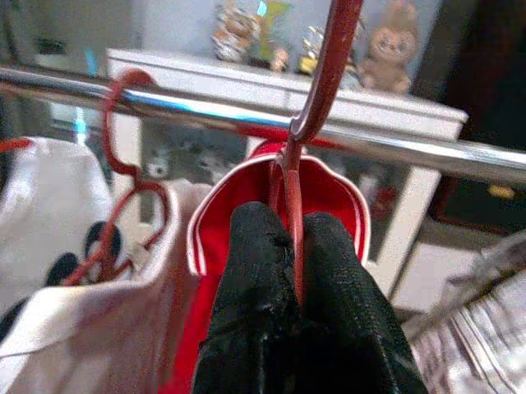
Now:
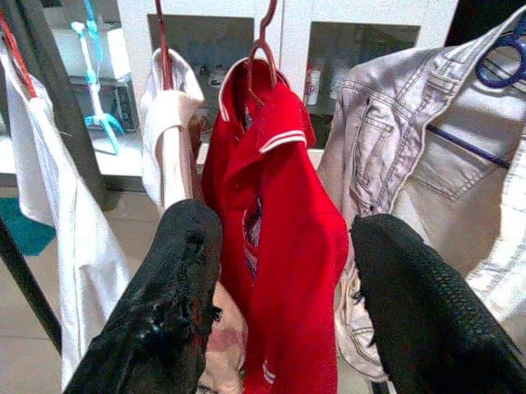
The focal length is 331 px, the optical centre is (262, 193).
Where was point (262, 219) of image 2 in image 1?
out of view
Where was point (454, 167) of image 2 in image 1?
out of view
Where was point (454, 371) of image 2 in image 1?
on the gripper
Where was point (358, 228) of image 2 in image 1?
on the gripper
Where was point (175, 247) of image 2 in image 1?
on the gripper
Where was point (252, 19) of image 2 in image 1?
hidden
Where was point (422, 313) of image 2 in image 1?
on the gripper
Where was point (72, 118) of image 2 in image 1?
hidden
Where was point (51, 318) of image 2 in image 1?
out of view
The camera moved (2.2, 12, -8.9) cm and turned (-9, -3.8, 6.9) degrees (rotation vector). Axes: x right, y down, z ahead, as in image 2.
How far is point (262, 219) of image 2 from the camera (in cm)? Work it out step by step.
Same point in image 1: out of view, so can't triangulate
Depth: about 27.7 cm
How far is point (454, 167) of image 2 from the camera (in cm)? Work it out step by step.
Same point in image 1: out of view, so can't triangulate
Depth: about 32.8 cm
